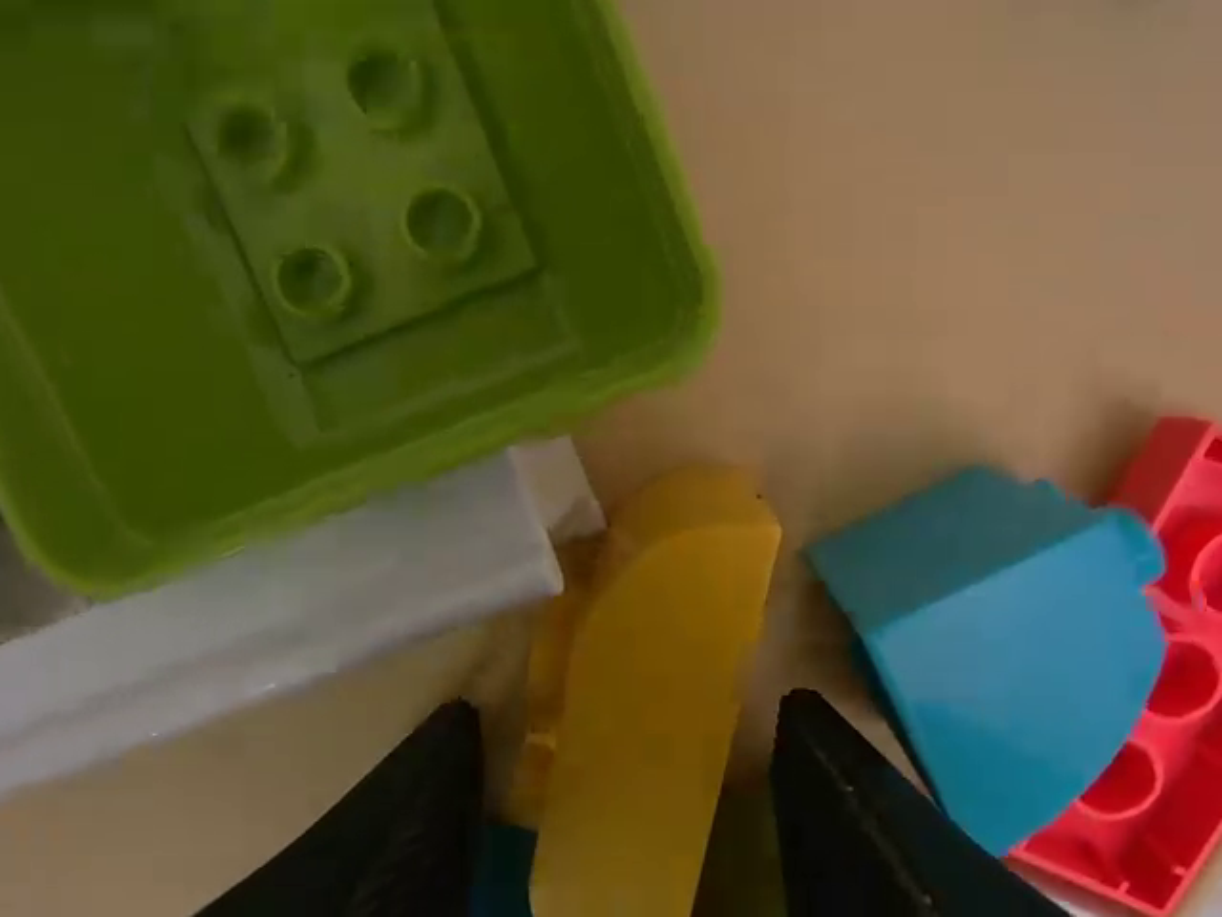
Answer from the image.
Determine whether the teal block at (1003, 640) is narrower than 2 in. yes
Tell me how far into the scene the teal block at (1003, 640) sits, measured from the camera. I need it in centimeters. 8 cm
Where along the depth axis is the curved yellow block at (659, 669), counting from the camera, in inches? 3 in
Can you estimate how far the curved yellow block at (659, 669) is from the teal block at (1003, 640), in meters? 0.04 m
